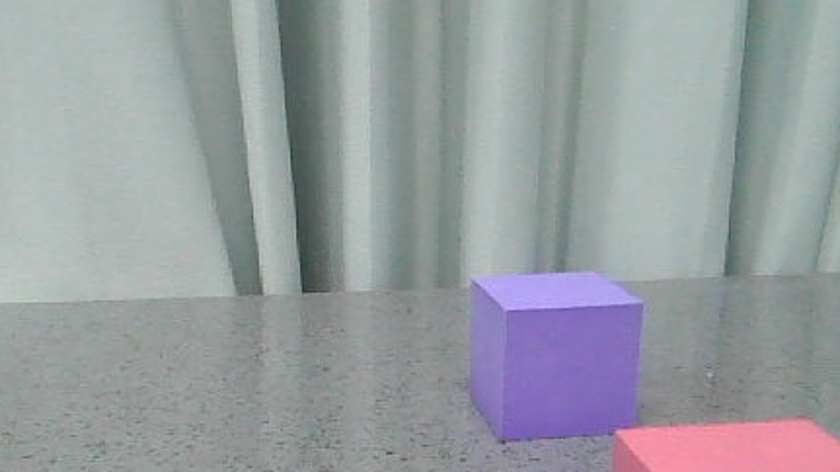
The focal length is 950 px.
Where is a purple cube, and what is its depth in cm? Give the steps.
Location: (554, 336)
Opposite edges: (472, 356), (638, 356)
Span in the image = 638 - 472 = 166 px
Physical span: about 7.6 cm
Depth = focal length * physical span / span in the image = 950 * 7.6 / 166 = 43.5 cm
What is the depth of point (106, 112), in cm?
60.8
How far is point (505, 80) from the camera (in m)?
0.633
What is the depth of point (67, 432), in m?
0.430
